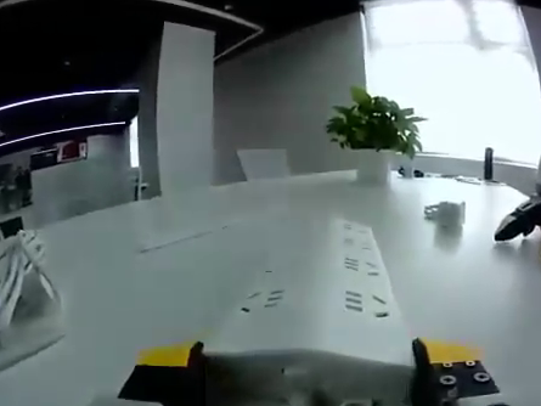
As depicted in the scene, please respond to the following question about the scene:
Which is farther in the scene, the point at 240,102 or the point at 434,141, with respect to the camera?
the point at 240,102

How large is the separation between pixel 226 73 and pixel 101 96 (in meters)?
2.545

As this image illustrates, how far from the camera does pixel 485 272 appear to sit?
0.162 meters

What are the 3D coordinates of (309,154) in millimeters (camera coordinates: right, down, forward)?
(423, -534, 2795)

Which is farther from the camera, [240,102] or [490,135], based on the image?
[240,102]

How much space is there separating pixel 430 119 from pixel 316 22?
1.692 metres

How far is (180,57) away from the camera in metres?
2.503

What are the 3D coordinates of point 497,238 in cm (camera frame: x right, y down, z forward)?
(28.6, 4.0, 22.9)

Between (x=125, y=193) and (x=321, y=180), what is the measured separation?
5.748 feet

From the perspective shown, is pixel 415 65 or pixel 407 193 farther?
pixel 415 65

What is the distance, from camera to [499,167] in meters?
1.475

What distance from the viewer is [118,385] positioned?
85 millimetres

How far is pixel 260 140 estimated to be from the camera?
327.0 centimetres

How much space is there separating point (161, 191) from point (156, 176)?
18.2cm

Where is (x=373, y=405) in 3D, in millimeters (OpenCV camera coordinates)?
(40, 83, 75)

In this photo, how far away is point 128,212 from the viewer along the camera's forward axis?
1.866ft

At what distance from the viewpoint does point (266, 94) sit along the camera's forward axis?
311.0cm

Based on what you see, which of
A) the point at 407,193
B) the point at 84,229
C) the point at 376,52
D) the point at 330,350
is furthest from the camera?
the point at 376,52

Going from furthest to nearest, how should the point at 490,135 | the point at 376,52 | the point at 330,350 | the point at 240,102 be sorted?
the point at 240,102, the point at 376,52, the point at 490,135, the point at 330,350

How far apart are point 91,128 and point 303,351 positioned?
19.634ft

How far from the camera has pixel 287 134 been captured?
296.9cm

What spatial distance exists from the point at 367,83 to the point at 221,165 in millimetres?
2265

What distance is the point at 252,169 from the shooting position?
58.34 inches
